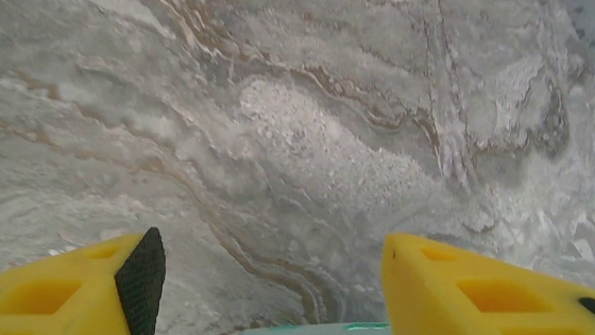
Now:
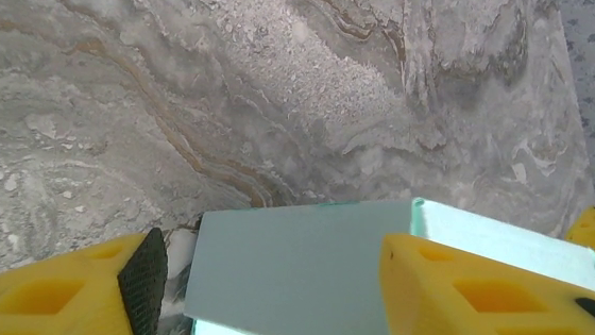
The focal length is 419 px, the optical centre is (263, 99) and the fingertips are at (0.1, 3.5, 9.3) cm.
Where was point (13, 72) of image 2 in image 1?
[90, 194]
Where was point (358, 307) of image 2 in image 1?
out of view
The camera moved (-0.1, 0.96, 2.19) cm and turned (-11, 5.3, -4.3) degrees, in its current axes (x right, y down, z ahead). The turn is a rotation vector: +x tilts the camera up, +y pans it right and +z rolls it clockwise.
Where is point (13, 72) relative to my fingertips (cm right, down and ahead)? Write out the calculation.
In image 1: (90, 194)
Lens distortion: small
Corrected for the turn = (90, 194) rotated by (11, -5.3, 4.3) degrees = (43, 99)
Parallax in x = 43 - 13 = 30 px
Pixels from centre = 43 - 263 = -220 px
Depth = (focal length * move right - pixels from centre * move ahead) / parallax = (419 * (-0.1) - (-220) * 2.19) / 30 = (-41.9 - (-481.8)) / 30 = 439.9 / 30 = 14.7 cm
Right of the camera = (x - centre x) * depth / focal length = (13 - 263) * 14.7 / 419 = -8.8 cm
Down from the camera = (y - centre y) * depth / focal length = (72 - 99) * 14.7 / 419 = -0.9 cm
From the fingertips = (right, down, depth) - fingertips = (-8.8, -0.9, 14.7) - (0.1, 3.5, 9.3) = (-8.9, -4.4, 5.4) cm
Is that point where the fingertips would close? no
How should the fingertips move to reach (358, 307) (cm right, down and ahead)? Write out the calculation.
In image 1: out of view, so can't triangulate
Depth by eye: about 10.5 cm
Right of the camera = (x - centre x) * depth / focal length = (358 - 263) * 10.5 / 419 = 2.4 cm
Down from the camera = (y - centre y) * depth / focal length = (307 - 99) * 10.5 / 419 = 5.2 cm
From the fingertips = (right, down, depth) - fingertips = (2.4, 5.2, 10.5) - (0.1, 3.5, 9.3) = (2.3, 1.7, 1.2) cm
Is that point where the fingertips would close? no
